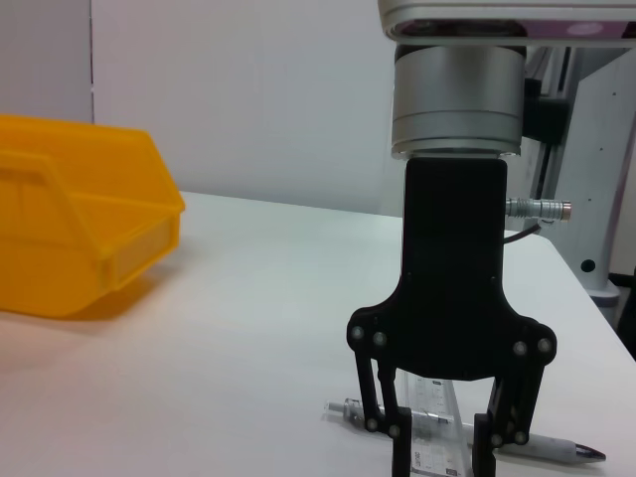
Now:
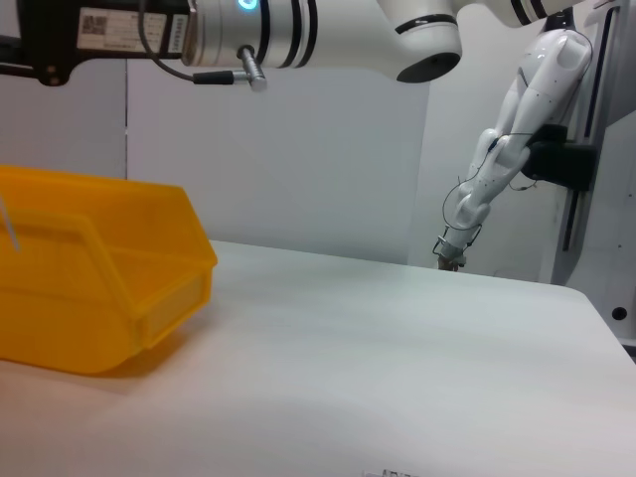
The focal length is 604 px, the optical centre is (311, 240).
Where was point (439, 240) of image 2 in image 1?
hidden
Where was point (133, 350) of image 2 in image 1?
[100, 292]
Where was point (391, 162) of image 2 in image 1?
[362, 111]
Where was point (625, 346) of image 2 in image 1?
[593, 297]
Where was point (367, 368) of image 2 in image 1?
[334, 309]
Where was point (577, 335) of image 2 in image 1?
[539, 278]
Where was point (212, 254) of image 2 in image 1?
[179, 200]
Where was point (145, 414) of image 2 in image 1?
[113, 354]
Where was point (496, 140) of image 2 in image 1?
hidden
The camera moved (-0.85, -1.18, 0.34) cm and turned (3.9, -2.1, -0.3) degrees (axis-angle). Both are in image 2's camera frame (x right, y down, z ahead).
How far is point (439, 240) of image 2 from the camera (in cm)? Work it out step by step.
Same point in image 1: hidden, so can't triangulate
Estimated depth ≈ 199.9 cm
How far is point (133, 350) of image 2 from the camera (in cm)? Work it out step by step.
Same point in image 1: (100, 292)
Lens distortion: small
Without the rotation = (100, 292) rotated by (-3.9, 2.1, 0.3) degrees = (123, 332)
Disparity in y = 332 − 350 = -18 px
Pixels from centre = 332 − 240 = 92 px
Depth = (focal length × move down − pixels from centre × move ahead) / disparity = (604 × (-1.18) − 92 × 0.34) / (-18) = (-712.72 − 31.28) / (-18) = -744 / (-18) = 41.3 cm
